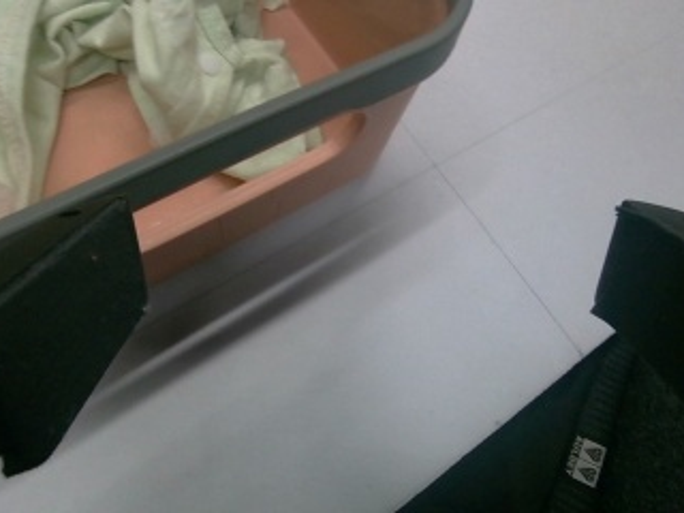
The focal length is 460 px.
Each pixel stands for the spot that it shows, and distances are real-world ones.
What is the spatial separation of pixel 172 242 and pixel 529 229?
15.3 centimetres

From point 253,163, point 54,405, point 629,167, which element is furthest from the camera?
point 629,167

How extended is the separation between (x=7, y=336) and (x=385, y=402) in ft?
0.455

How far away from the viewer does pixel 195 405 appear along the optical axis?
16.4 centimetres

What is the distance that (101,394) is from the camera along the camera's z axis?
160 mm

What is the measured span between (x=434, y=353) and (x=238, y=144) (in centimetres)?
11.4

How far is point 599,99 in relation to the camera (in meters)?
0.246

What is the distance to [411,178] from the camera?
21.0cm

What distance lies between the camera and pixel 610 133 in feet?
0.783

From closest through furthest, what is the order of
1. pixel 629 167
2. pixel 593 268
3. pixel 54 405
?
pixel 54 405 → pixel 593 268 → pixel 629 167

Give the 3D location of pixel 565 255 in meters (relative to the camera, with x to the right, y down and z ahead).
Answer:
(0.101, 0.000, 0.209)

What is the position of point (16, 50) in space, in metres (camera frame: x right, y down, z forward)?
(-0.121, -0.077, 0.169)

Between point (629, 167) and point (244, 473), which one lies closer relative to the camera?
point (244, 473)

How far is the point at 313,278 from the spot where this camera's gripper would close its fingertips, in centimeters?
7.7

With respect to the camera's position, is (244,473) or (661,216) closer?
(661,216)

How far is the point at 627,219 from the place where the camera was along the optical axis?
0.268ft

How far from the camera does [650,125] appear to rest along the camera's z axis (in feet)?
0.804

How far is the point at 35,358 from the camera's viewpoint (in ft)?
0.199

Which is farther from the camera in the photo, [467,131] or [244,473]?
[467,131]

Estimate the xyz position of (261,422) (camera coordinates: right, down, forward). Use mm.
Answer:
(-29, 59, 165)

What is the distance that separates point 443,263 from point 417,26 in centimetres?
9.3

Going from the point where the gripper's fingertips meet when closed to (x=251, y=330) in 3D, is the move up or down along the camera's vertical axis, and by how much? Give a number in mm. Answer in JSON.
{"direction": "down", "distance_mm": 22}

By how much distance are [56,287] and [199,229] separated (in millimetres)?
82

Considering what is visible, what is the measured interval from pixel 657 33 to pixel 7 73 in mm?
333

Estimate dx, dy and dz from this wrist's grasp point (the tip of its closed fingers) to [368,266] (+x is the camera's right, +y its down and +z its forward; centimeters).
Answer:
(0.1, -0.2, 8.0)

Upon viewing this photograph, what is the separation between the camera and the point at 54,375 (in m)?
0.064

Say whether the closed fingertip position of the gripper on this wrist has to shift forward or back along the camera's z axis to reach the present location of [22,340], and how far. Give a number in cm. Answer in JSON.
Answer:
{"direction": "back", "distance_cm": 5.4}
